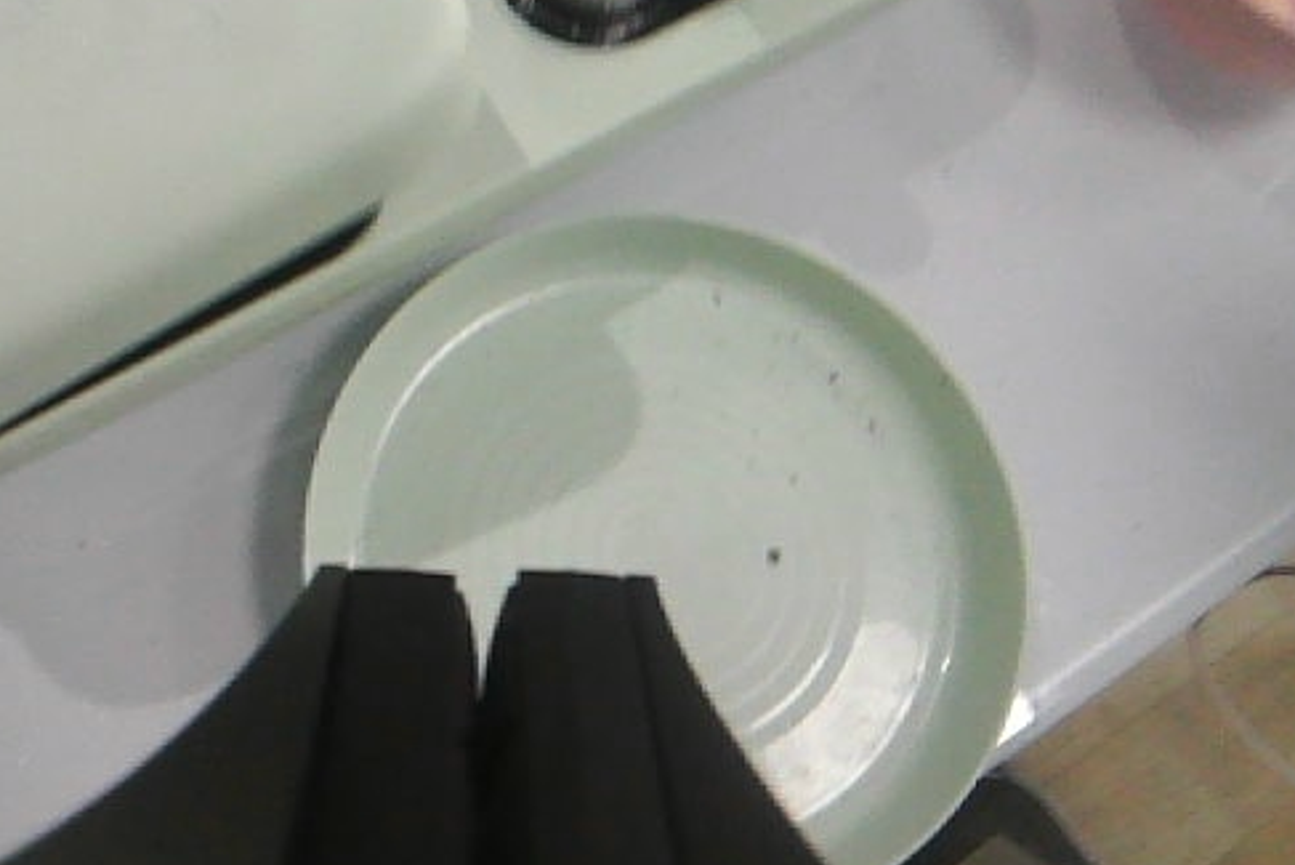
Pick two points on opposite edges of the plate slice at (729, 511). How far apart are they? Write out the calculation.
Actual size ≈ 18.2 cm
Opposite edges: (395, 316), (1012, 678)
Apparent size = √((1012 − 395)² + (678 − 316)²) = 715 px
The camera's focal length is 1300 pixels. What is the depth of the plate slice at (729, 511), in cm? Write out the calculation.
Depth = focal length × actual size ÷ apparent size = 1300 × 18.2 ÷ 715 = 33.1 cm
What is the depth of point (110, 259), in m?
0.249
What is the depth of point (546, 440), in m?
0.350
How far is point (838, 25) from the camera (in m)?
0.344
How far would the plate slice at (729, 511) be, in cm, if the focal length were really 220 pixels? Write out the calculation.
Depth = focal length × actual size ÷ apparent size = 220 × 18.2 ÷ 715 = 5.6 cm
